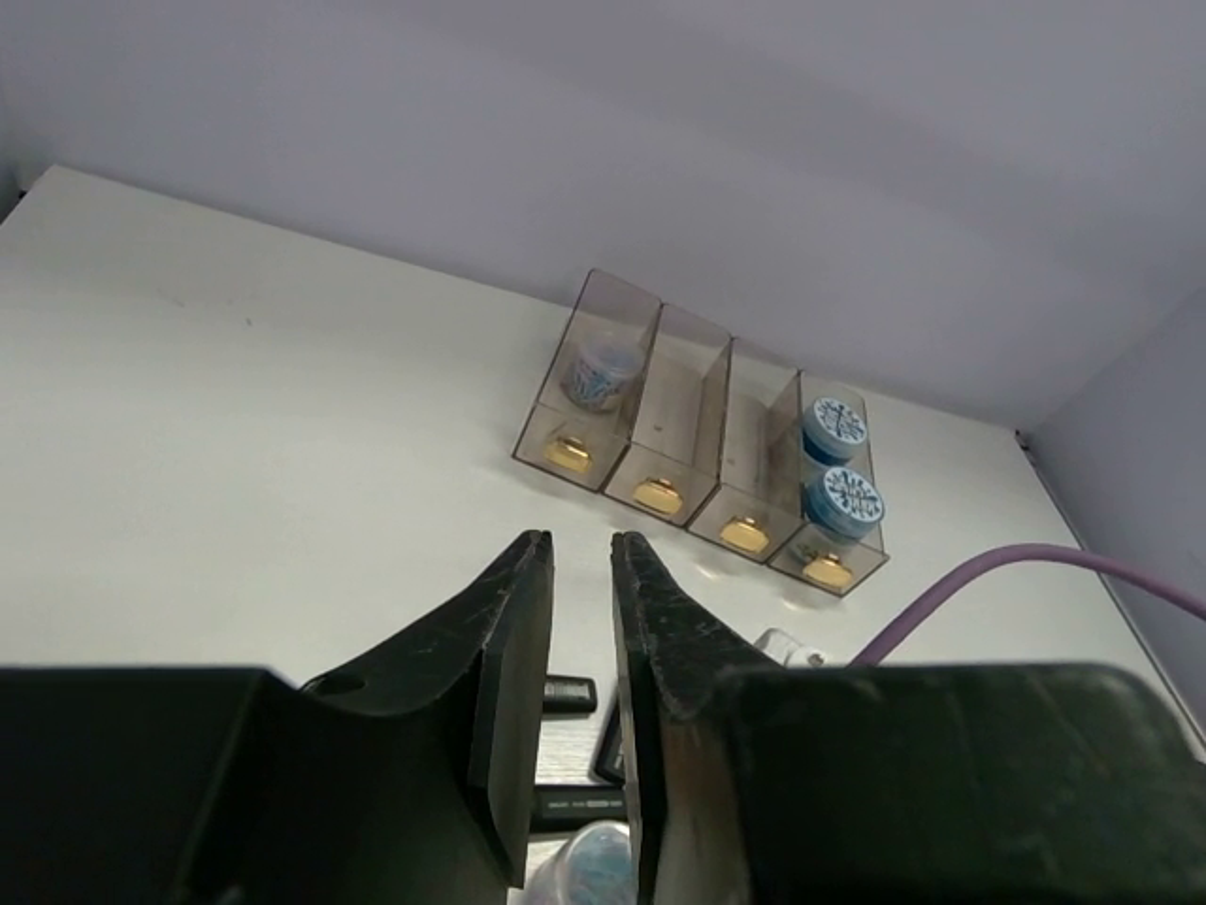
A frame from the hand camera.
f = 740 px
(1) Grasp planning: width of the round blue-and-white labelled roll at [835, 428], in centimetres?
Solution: around 6.2 cm
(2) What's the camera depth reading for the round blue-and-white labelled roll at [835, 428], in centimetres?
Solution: around 68.1 cm
